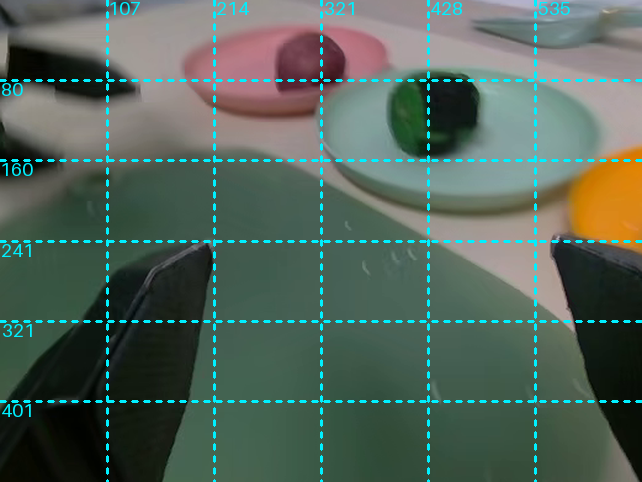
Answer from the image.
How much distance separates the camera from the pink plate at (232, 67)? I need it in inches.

19.4 inches

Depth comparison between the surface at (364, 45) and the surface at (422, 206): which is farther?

the surface at (364, 45)

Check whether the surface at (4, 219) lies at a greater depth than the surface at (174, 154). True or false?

false

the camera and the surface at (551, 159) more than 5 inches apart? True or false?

true

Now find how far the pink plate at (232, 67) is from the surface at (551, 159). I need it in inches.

12.9 inches

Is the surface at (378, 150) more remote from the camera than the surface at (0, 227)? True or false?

true

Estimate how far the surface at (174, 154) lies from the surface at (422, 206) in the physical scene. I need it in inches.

7.3 inches

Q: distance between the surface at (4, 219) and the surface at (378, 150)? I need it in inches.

9.6 inches

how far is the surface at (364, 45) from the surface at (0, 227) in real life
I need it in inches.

14.1 inches

